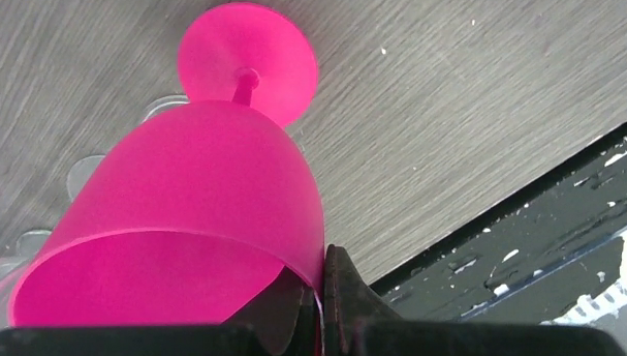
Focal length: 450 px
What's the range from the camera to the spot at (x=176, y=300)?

That's 15.5 centimeters.

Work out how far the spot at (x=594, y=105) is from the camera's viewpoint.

Around 25.2 centimeters.

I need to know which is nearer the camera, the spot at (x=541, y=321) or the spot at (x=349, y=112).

The spot at (x=349, y=112), by the look of it.

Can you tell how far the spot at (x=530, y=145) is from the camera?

The spot at (x=530, y=145) sits about 26.9 centimeters away.

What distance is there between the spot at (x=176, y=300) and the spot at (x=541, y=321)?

Just about 29.7 centimeters.

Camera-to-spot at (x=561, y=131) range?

It's roughly 26.3 centimeters from the lens.

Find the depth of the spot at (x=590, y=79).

The camera is 24.5 centimeters from the spot at (x=590, y=79).

